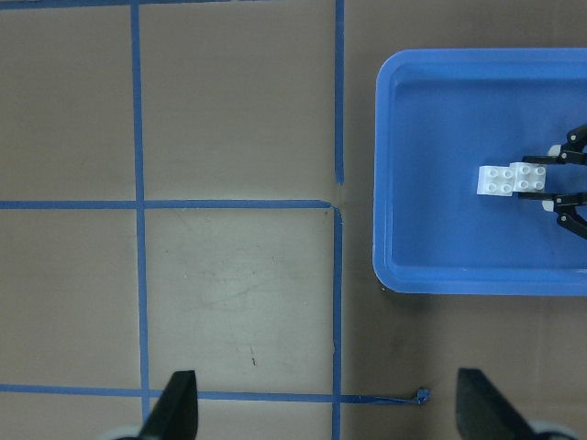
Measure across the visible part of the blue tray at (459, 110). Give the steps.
True span ≈ 26.4 cm
Opposite edges: (480, 49), (480, 292)
Span in pixels = 292 - 49 = 243 px
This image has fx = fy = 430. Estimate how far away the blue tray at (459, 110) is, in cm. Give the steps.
Distance = focal length * true span / span in pixels = 430 * 26.4 / 243 = 46.7 cm
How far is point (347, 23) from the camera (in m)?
0.490
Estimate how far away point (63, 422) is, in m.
0.551
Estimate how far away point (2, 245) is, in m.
0.536
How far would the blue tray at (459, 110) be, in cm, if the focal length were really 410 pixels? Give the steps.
Distance = focal length * true span / span in pixels = 410 * 26.4 / 243 = 44.5 cm
